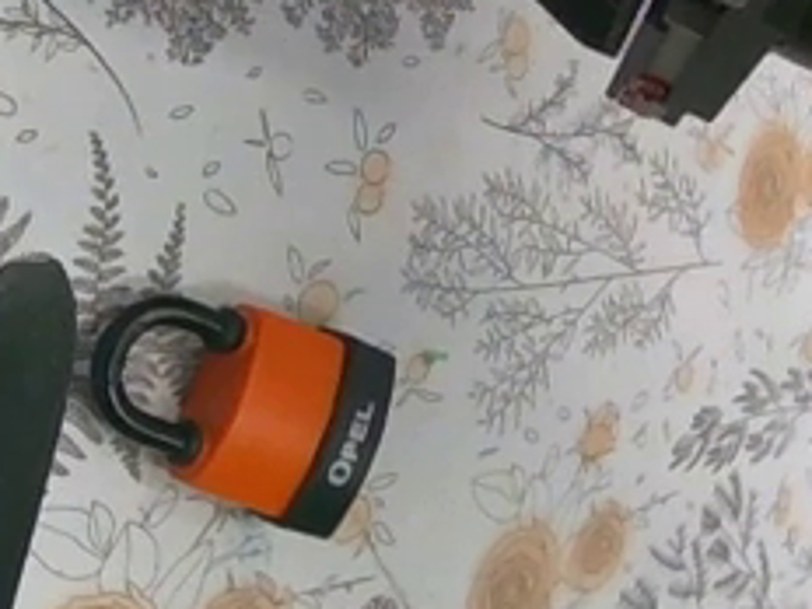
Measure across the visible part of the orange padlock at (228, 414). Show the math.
Real size ≈ 4.0 cm
Endpoints: (199, 488), (269, 313)
Size in pixels = √((269 − 199)² + (488 − 313)²) = 188 px
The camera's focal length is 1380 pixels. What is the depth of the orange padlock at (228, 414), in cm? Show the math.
Depth = focal length × real size / size in pixels = 1380 × 4.0 / 188 = 29.4 cm
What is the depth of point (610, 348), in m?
0.43
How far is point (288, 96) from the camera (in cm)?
32.2
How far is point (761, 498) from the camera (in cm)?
51.6
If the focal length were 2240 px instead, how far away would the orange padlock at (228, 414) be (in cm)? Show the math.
Depth = focal length × real size / size in pixels = 2240 × 4.0 / 188 = 47.7 cm
